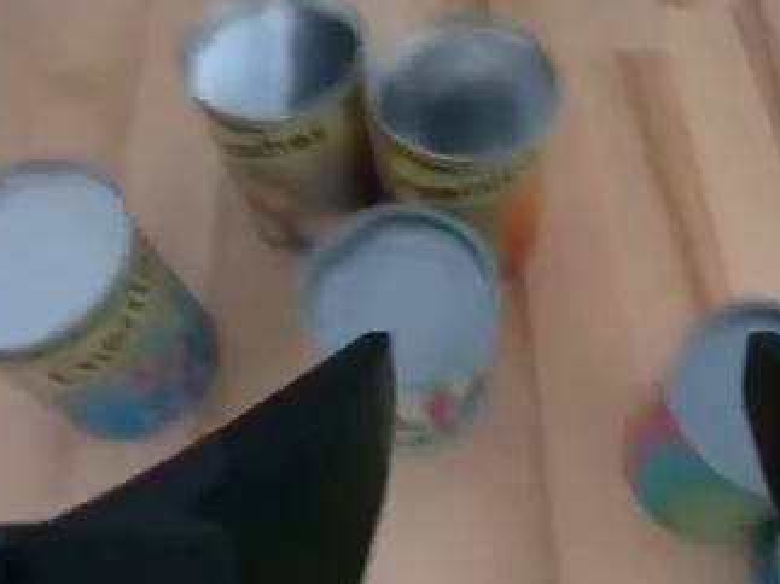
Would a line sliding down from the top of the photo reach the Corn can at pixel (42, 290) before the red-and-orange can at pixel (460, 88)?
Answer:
No
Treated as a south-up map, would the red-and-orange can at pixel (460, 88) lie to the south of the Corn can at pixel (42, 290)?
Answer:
Yes
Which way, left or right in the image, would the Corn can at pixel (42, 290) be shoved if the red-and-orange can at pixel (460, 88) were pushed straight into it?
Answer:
Left
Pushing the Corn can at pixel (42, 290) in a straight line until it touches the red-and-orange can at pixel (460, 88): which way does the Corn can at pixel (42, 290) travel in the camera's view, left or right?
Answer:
Right
